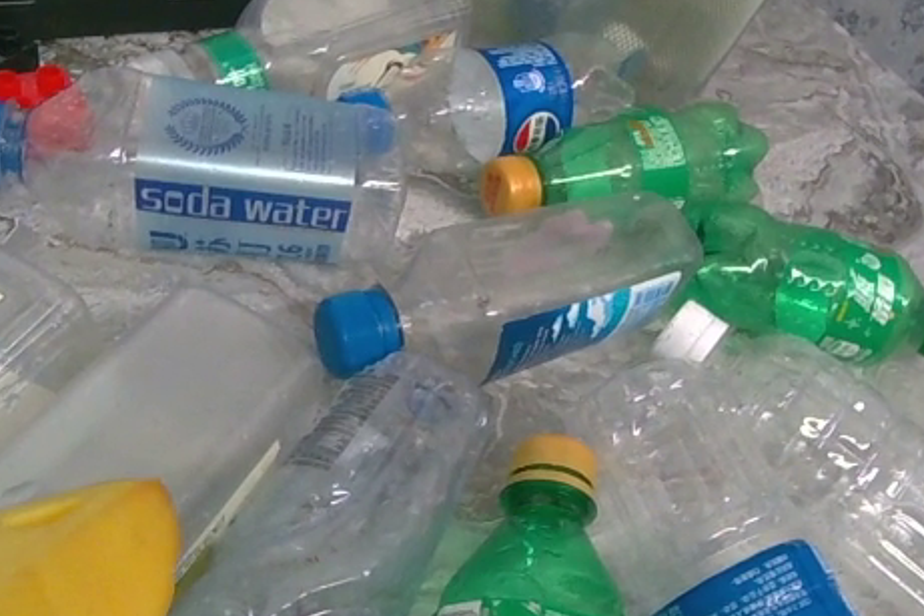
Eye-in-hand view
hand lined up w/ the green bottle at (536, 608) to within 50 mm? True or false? false
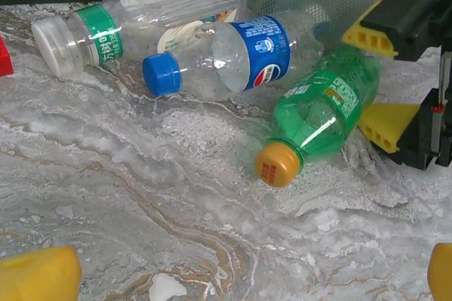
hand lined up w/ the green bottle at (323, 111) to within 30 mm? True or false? false
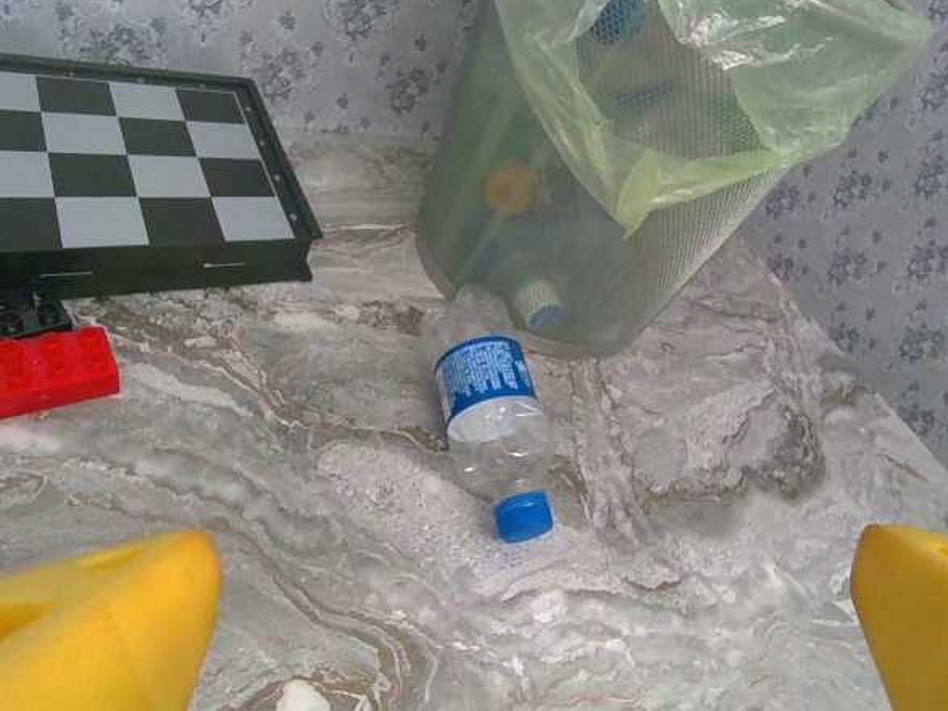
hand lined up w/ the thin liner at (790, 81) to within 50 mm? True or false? false
